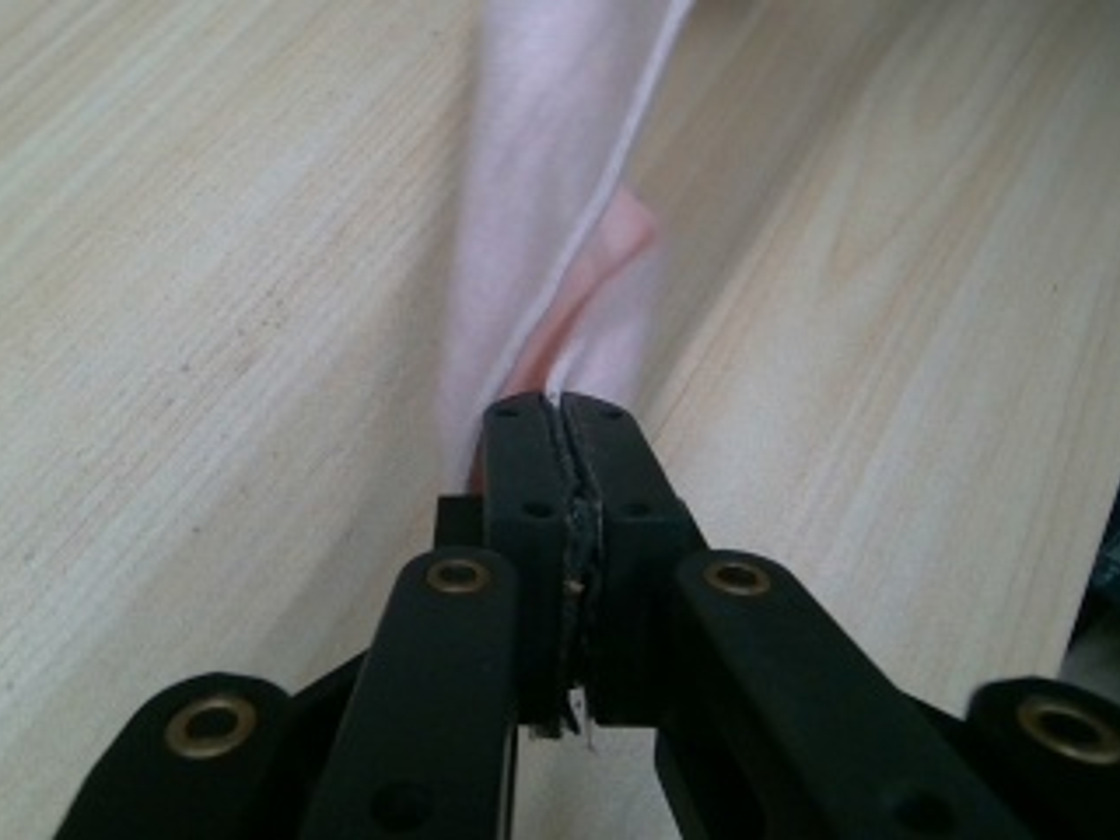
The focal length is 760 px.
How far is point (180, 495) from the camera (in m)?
0.125
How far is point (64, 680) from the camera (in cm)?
11.4
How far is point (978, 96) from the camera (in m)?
0.175
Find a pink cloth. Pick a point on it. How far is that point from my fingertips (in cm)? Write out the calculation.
Where the fingertips would meet: at (551, 470), depth ≈ 11.4 cm
Pink cloth: at (554, 267), depth ≈ 13.2 cm
Ahead = object depth − fingertip depth = 13.2 − 11.4 = 1.8 cm
Right of the fingertips ≈ 0.2 cm
Down from the fingertips ≈ -3.4 cm
Straight-line distance = √(ahead² + right² + down²) = √(1.8² + 0.2² + (-3.4)²) = 3.9 cm
